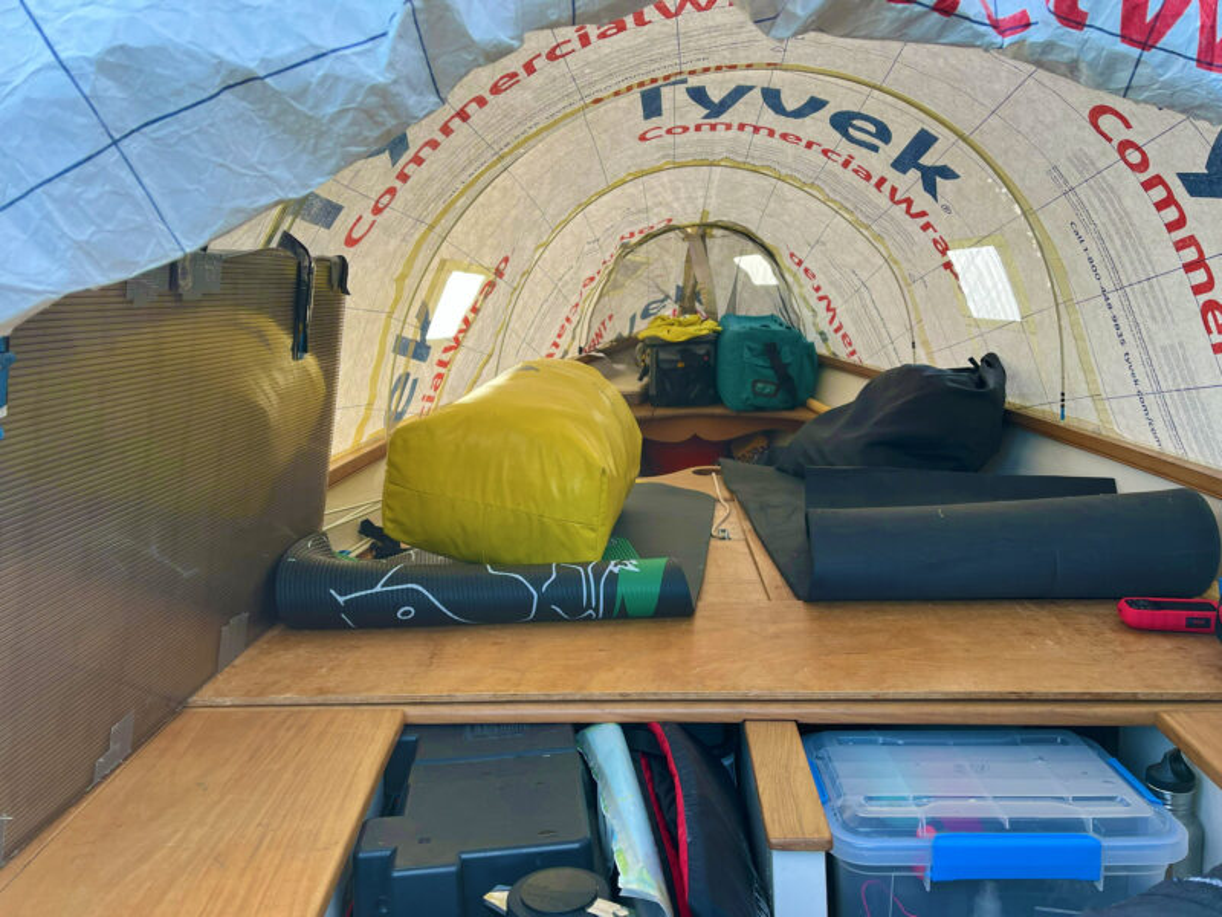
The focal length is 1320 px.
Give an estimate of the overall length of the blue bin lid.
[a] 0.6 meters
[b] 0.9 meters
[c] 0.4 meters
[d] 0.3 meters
[c] 0.4 meters
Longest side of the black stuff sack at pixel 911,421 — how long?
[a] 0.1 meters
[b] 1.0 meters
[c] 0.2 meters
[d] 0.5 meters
[d] 0.5 meters
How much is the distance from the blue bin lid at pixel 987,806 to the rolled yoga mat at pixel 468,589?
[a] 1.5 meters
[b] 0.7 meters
[b] 0.7 meters
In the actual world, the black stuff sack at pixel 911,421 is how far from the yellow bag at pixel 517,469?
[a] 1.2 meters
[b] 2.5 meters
[a] 1.2 meters
